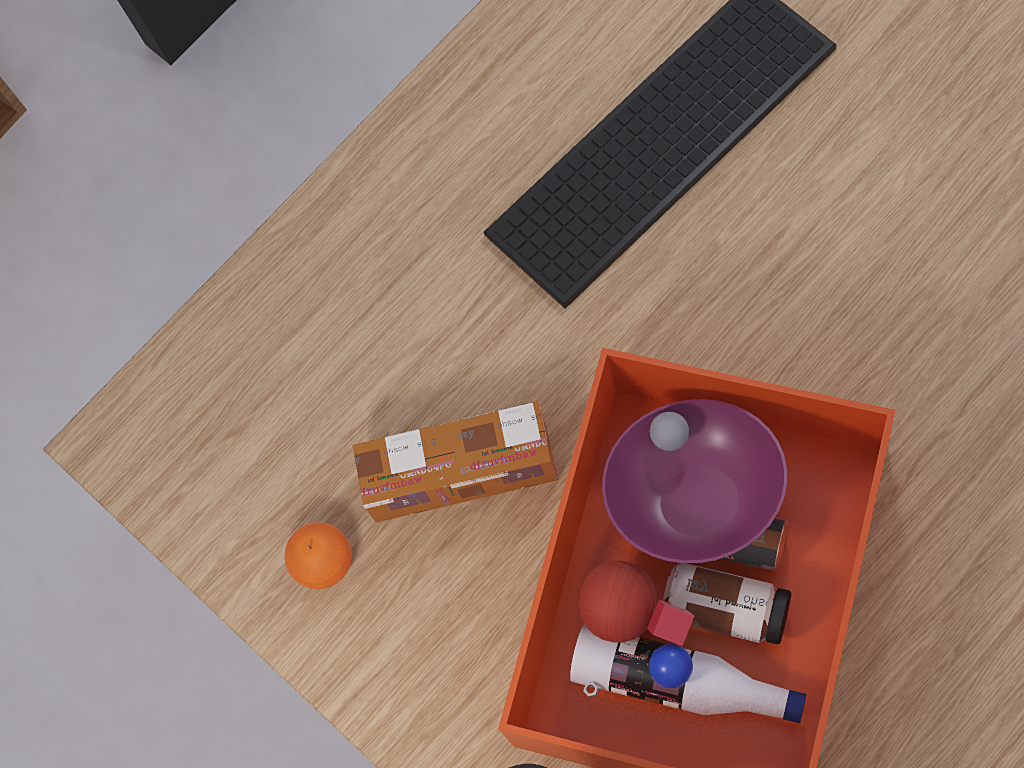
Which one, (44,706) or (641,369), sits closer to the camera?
(641,369)

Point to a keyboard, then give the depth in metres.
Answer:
(657, 144), 2.057 metres

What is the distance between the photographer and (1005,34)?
2.06m

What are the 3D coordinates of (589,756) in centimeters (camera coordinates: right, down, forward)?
(7.5, 35.9, 177.2)

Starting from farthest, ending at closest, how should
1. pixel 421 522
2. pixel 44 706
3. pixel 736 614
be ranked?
pixel 44 706 → pixel 421 522 → pixel 736 614

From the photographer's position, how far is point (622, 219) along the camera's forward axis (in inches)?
80.03

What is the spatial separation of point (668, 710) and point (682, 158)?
2.013 feet

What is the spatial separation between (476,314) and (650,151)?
26.8 centimetres

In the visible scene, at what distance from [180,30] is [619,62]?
1.32 m

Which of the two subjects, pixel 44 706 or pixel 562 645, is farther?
pixel 44 706

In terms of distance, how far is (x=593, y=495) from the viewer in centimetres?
194.7

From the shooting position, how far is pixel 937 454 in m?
1.92

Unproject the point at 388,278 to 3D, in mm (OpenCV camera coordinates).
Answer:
(-139, -119, 2065)

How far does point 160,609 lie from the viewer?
2931 mm

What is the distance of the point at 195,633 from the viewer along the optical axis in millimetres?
2910

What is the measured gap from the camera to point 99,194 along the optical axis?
319.4 centimetres

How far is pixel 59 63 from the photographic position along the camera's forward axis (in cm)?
329.4

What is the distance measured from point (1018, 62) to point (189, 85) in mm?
1655
